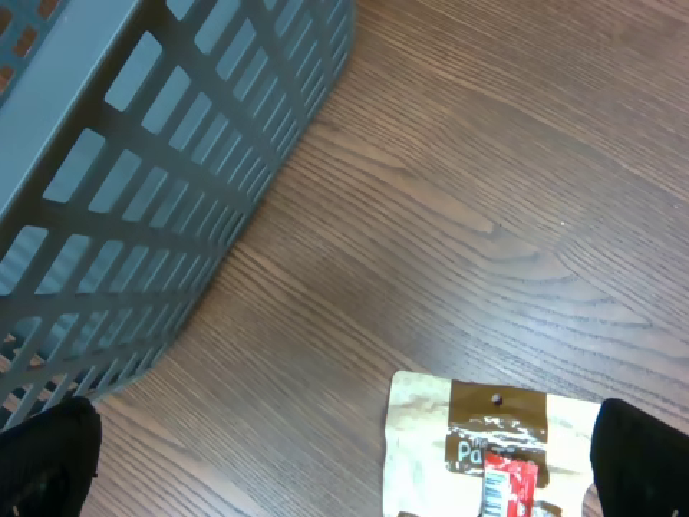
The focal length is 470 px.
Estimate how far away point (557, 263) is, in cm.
35.4
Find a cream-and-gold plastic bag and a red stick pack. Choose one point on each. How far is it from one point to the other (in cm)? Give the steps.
Cream-and-gold plastic bag: at (455, 418), depth ≈ 33.7 cm
Red stick pack: at (508, 478), depth ≈ 31.1 cm
Difference in the image plane ≈ 4.4 cm
Depth difference = 33.7 - 31.1 = 2.6 cm
Straight-line distance = √(difference in the image plane² + depth difference²) = √(4.4² + 2.6²) = 5.1 cm
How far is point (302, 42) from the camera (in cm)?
25.2
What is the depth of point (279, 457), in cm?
36.8
